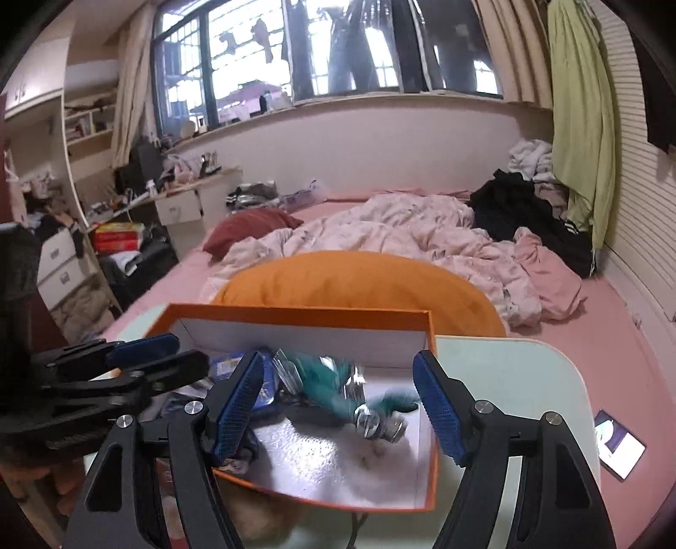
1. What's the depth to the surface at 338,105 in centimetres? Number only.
109.3
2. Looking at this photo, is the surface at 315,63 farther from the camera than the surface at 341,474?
yep
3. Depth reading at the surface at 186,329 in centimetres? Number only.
24.2
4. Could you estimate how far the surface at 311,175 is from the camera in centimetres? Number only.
135.0
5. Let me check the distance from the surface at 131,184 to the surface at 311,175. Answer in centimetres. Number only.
140.0
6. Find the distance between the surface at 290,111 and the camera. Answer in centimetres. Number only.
116.2
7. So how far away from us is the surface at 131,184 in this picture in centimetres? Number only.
138.8
